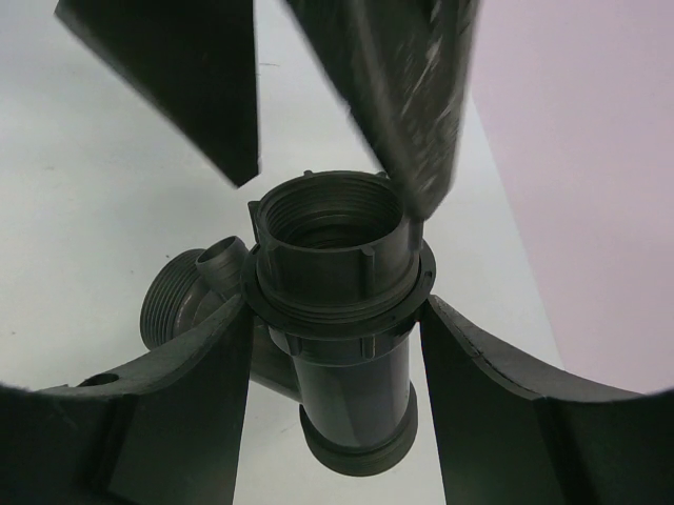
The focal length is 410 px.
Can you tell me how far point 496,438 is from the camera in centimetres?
7.7

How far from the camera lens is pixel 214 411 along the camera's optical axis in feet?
0.32

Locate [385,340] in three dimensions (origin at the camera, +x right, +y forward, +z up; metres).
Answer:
(0.016, 0.134, -0.029)

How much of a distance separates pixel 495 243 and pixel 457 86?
0.56m

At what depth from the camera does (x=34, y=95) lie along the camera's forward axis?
1.010ft

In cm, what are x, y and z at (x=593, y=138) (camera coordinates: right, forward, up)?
(36.0, 57.2, 15.6)

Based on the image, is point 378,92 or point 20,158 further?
point 20,158

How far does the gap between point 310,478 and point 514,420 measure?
33.6cm

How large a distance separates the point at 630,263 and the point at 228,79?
0.61 m

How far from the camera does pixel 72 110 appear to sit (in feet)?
1.05

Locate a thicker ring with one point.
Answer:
[358,447]

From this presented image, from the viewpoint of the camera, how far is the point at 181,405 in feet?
0.26

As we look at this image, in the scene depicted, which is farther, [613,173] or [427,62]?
[613,173]

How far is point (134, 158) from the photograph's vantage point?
339mm

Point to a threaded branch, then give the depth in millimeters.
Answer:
[166,307], 195 millimeters

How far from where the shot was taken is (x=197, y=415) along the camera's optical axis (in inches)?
3.39

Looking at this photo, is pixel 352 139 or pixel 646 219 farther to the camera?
pixel 646 219

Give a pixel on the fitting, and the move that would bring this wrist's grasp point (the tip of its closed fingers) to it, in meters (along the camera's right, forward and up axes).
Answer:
[342,359], offset (0.003, -0.016, -0.019)

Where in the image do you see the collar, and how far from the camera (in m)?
[337, 305], 0.128 m

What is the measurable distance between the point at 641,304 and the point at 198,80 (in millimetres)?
641

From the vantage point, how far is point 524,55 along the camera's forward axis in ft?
2.04

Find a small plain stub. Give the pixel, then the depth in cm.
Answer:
(222, 256), 18.4 cm
